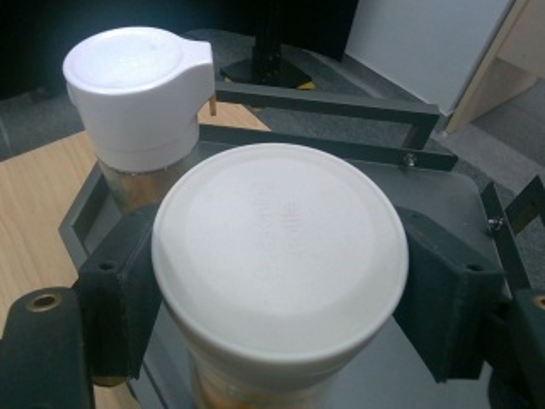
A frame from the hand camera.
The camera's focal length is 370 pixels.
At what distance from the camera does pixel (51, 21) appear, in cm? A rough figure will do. Roughly 121 cm from the viewpoint.
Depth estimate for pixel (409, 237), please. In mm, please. It's 93 mm away.
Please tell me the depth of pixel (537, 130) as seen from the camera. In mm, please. Depth: 1721 mm.
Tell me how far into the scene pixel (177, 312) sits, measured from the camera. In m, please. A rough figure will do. Close to 0.08 m.
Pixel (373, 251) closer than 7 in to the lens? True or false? True
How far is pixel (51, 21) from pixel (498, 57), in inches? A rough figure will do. About 61 in apart.
